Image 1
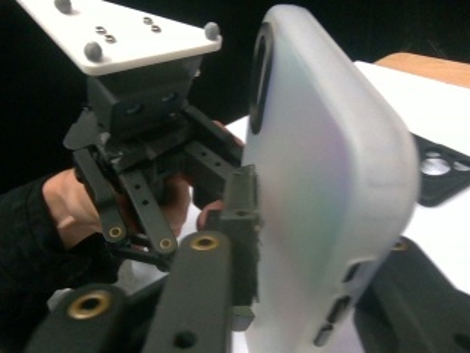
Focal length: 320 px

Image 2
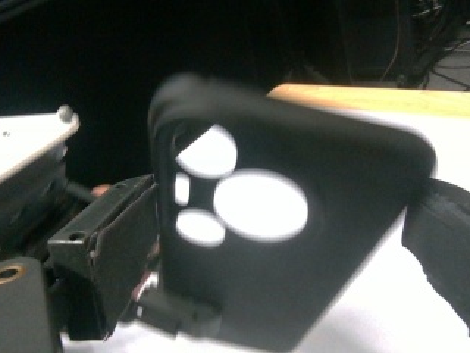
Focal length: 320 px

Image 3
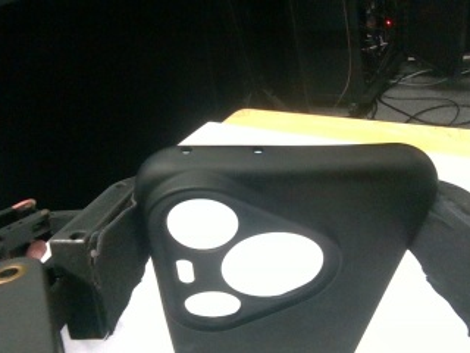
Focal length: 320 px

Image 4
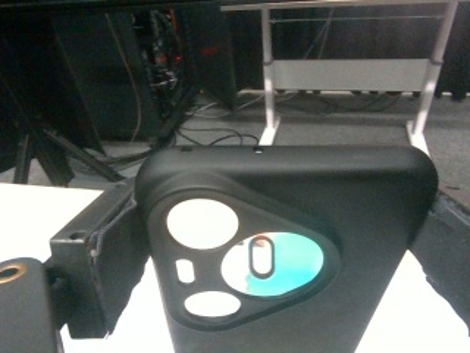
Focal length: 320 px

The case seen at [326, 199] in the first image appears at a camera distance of 6.3 cm.
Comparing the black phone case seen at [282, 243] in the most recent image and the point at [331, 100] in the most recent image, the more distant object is the point at [331, 100] in the most recent image.
